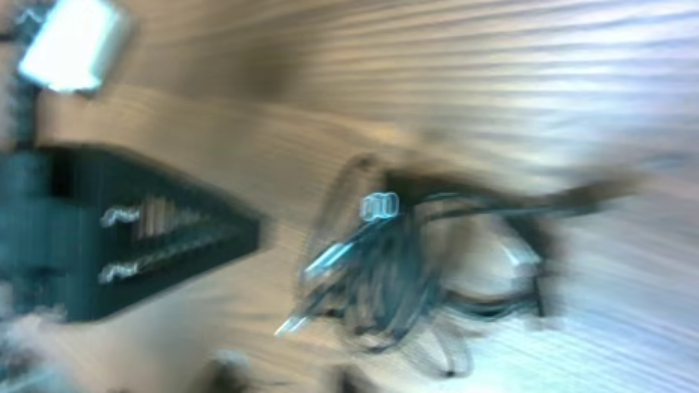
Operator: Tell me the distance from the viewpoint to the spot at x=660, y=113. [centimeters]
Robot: About 23.1 centimeters
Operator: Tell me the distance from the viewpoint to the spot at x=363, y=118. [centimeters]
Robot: About 31.0 centimeters
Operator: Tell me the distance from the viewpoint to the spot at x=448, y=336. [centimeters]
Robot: About 30.3 centimeters
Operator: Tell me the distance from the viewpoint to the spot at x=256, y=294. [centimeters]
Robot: About 38.6 centimeters
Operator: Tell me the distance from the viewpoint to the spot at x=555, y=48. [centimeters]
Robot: About 24.8 centimeters
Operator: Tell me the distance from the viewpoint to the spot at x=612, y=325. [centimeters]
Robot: About 25.4 centimeters
